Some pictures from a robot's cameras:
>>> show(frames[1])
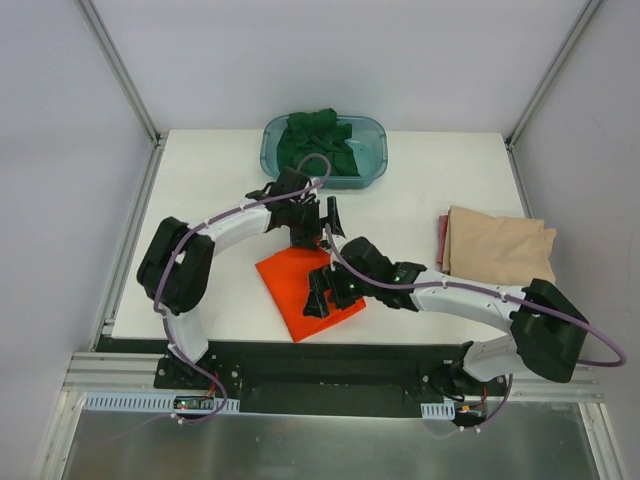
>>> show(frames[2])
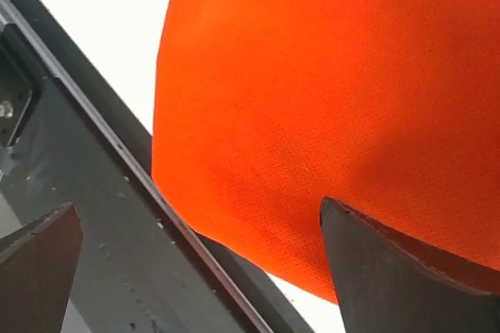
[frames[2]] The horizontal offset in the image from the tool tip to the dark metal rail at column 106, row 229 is 69 mm left.
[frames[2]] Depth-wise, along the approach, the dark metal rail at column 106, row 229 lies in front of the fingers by 71 mm.
